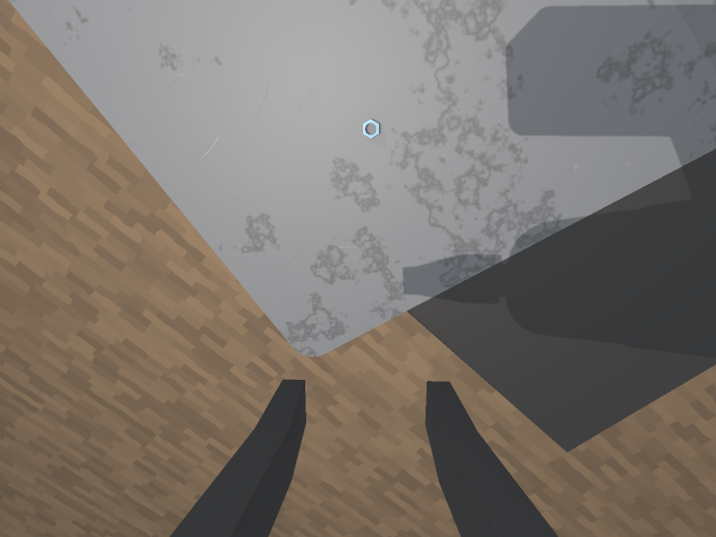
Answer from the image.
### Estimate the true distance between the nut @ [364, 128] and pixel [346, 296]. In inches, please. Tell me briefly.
The estimated distance from pixel [346, 296] to the nut @ [364, 128] is 4.6 in.

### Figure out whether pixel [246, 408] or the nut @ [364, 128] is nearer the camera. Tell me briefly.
Between the nut @ [364, 128] and pixel [246, 408], the lens is nearest to the nut @ [364, 128].

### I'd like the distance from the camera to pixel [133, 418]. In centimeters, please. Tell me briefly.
In camera coordinates, pixel [133, 418] has a depth of 124.9 cm.

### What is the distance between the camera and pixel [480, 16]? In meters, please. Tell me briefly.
The range from the camera to pixel [480, 16] is 0.226 m.

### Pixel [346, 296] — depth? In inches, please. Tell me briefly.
In camera coordinates, pixel [346, 296] has a depth of 11.9 in.

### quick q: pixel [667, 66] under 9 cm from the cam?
No.

